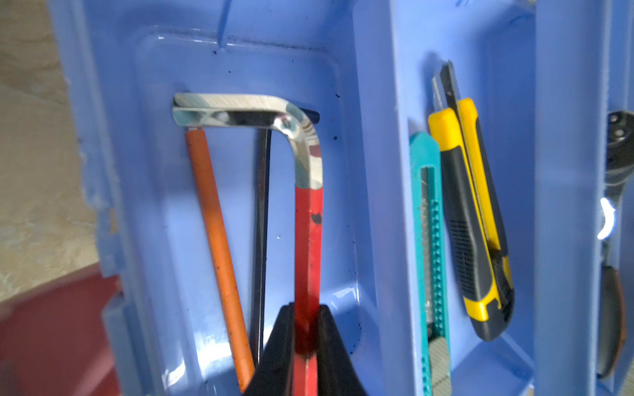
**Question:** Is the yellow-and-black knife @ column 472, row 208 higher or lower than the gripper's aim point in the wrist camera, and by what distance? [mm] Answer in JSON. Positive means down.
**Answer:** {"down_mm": -24}

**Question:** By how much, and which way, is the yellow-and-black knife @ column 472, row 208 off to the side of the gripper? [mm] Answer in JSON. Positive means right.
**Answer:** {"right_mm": 95}

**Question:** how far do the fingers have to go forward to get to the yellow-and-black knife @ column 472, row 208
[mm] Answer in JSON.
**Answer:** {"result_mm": 44}

